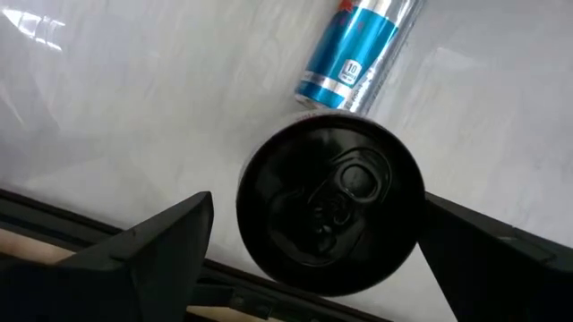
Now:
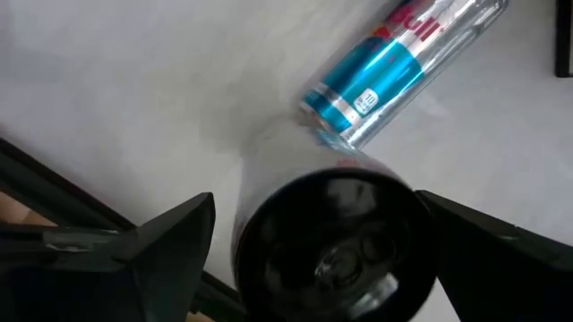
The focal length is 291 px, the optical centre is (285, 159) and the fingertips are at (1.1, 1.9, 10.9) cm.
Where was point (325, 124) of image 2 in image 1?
[322, 107]
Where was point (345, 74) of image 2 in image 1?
[325, 55]
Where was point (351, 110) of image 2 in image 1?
[340, 85]
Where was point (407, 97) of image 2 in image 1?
[390, 54]
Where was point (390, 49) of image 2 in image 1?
[358, 17]
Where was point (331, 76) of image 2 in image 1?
[313, 61]
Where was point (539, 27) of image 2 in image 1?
out of view
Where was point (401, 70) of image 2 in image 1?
[375, 32]
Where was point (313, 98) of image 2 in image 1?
[304, 87]
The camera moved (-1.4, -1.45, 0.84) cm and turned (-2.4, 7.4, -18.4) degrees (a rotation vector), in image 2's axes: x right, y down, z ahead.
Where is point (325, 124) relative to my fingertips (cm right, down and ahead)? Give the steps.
Match in image 1: (322, 107)
Lens distortion: small
With the camera's turn undone = (322, 107) rotated by (2.4, -7.4, 18.4) degrees = (301, 104)
Parallax in x = 301 - 325 = -24 px
Pixels from centre = 301 - 285 = 16 px
Depth = (focal length * move right - pixels from centre * move ahead) / parallax = (291 * (-1.4) - 16 * 0.84) / (-24) = (-407.4 - 13.44) / (-24) = -420.84 / (-24) = 17.5 cm
Right of the camera = (x - centre x) * depth / focal length = (325 - 285) * 17.5 / 291 = 2.4 cm
Down from the camera = (y - centre y) * depth / focal length = (124 - 159) * 17.5 / 291 = -2.1 cm
From the fingertips = (right, down, depth) - fingertips = (2.4, -2.1, 17.5) - (1.1, 1.9, 10.9) = (1.3, -4.0, 6.6) cm
Is that point where the fingertips would close? no
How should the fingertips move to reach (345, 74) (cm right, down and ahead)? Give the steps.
Match in image 1: (325, 55)
Lens distortion: small
With the camera's turn undone = (325, 55) rotated by (2.4, -7.4, 18.4) degrees = (321, 55)
Parallax in x = 321 - 345 = -24 px
Pixels from centre = 321 - 285 = 36 px
Depth = (focal length * move right - pixels from centre * move ahead) / parallax = (291 * (-1.4) - 36 * 0.84) / (-24) = (-407.4 - 30.24) / (-24) = -437.64 / (-24) = 18.2 cm
Right of the camera = (x - centre x) * depth / focal length = (345 - 285) * 18.2 / 291 = 3.8 cm
Down from the camera = (y - centre y) * depth / focal length = (74 - 159) * 18.2 / 291 = -5.3 cm
From the fingertips = (right, down, depth) - fingertips = (3.8, -5.3, 18.2) - (1.1, 1.9, 10.9) = (2.7, -7.2, 7.3) cm
Is that point where the fingertips would close? no
